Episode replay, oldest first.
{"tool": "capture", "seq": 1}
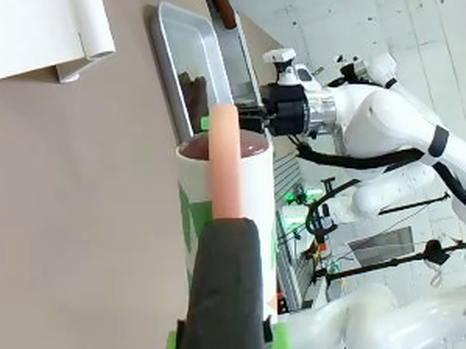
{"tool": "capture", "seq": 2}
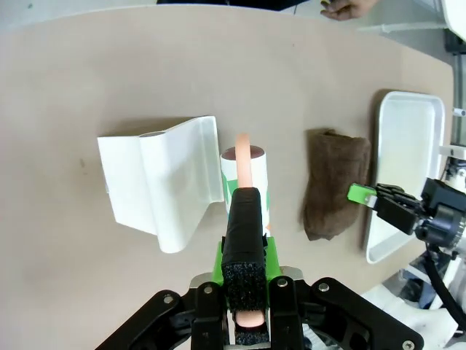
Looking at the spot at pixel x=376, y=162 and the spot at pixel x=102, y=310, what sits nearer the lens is the spot at pixel x=102, y=310.
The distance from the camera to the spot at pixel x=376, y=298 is 0.75 m.
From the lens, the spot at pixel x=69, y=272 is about 0.28 m away.
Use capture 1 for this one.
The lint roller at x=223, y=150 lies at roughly 0.15 m from the camera.
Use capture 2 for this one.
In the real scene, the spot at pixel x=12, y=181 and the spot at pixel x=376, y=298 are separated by 0.97 m, point to point.
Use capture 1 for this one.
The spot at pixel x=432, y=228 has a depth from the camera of 3.66 m.
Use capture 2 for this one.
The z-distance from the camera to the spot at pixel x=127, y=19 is 0.23 m.
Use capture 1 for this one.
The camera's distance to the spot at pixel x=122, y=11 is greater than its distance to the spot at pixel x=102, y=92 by 0.12 m.
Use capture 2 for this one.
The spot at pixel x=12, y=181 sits 0.22 m from the camera.
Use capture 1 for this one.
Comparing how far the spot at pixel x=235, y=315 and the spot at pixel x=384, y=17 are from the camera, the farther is the spot at pixel x=384, y=17.
